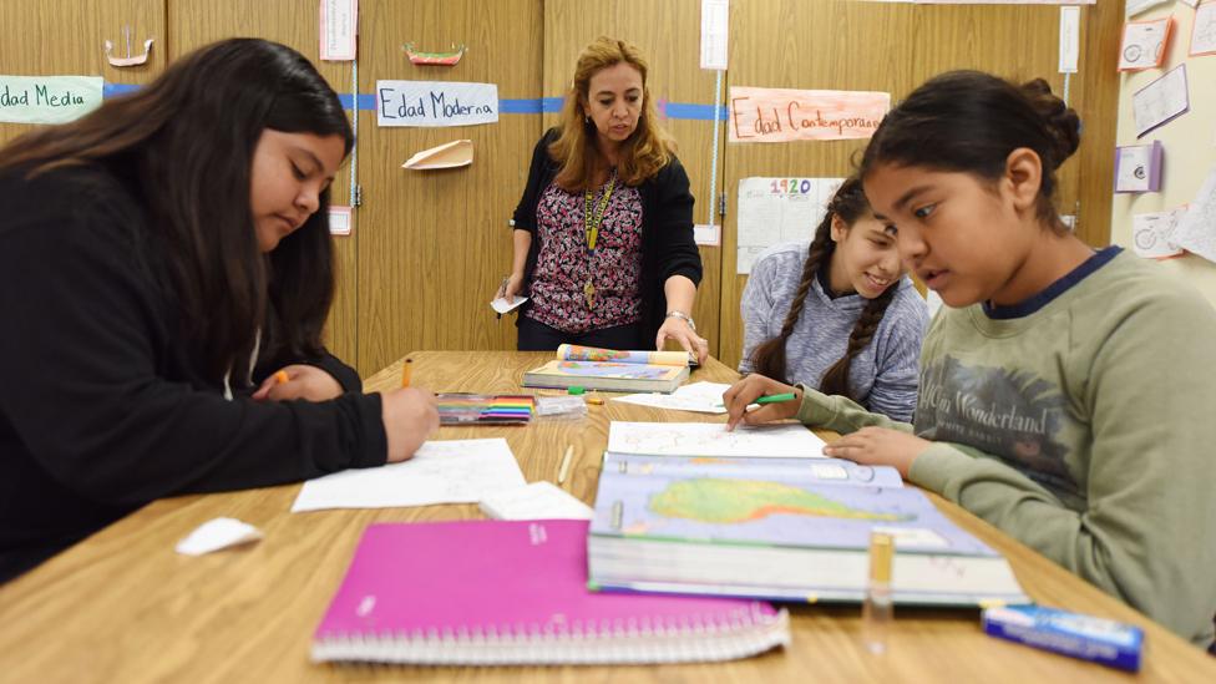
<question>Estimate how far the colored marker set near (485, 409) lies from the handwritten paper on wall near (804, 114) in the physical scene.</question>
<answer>Roughly 1.86 m</answer>
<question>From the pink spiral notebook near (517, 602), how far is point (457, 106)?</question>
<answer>Roughly 2.45 m</answer>
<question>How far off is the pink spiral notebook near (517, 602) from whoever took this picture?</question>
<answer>Roughly 0.80 m</answer>
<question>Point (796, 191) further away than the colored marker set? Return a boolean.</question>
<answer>True</answer>
